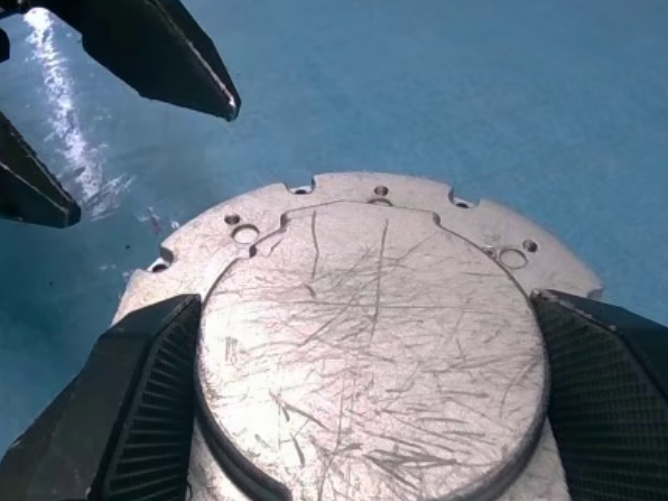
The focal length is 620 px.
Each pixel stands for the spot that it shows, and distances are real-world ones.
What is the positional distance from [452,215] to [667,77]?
17.5cm

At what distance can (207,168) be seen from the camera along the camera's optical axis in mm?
202

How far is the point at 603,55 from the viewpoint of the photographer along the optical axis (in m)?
0.257

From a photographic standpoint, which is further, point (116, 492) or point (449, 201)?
point (449, 201)

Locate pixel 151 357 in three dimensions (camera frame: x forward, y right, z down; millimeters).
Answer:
(79, -24, 14)

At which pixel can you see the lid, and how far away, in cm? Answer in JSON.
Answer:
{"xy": [368, 339], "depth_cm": 9.6}

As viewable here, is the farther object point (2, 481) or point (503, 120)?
point (503, 120)

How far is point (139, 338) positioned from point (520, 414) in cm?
5.3

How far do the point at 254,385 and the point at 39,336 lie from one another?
0.292 feet

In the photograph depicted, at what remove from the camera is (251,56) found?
0.248m

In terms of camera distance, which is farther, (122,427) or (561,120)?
(561,120)

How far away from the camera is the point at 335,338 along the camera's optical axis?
0.317 feet

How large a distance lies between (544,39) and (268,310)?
0.216 metres

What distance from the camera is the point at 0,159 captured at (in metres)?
0.106

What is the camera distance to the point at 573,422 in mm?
89

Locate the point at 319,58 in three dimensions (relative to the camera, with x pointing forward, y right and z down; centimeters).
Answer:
(24.9, -0.6, -7.8)

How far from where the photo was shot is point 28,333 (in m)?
0.153

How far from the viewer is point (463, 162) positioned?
208 mm
